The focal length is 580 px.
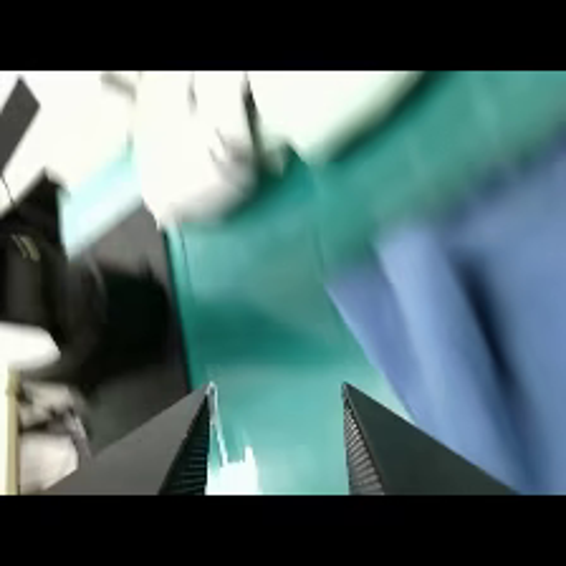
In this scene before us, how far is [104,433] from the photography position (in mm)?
556

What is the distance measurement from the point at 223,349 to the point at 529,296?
235mm

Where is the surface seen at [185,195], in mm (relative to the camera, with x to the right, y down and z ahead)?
(-53, -105, 510)

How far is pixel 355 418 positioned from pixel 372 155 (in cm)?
29.6

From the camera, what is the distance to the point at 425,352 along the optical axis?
33.5 cm

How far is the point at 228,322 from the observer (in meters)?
0.471

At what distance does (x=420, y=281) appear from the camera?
347 mm

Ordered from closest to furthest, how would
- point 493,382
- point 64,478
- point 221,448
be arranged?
1. point 64,478
2. point 493,382
3. point 221,448

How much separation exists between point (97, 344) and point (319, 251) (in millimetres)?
215

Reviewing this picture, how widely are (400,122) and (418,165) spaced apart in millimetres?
38

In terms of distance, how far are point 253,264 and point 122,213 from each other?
0.220 m

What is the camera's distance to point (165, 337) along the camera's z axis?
52.0 cm

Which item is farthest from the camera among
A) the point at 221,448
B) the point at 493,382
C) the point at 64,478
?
the point at 221,448

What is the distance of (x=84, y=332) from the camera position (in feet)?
1.650

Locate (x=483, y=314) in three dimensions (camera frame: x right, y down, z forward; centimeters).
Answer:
(13.2, 0.0, 32.1)

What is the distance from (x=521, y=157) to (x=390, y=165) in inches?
3.41

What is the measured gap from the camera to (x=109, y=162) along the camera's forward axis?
26.06 inches

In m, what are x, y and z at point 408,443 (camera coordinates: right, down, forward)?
(0.036, 0.029, 0.129)

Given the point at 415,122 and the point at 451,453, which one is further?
the point at 415,122

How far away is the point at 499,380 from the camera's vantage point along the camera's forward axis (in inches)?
12.00

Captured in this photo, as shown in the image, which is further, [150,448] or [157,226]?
[157,226]

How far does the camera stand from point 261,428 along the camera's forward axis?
42.4cm

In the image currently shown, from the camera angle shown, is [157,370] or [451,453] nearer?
[451,453]
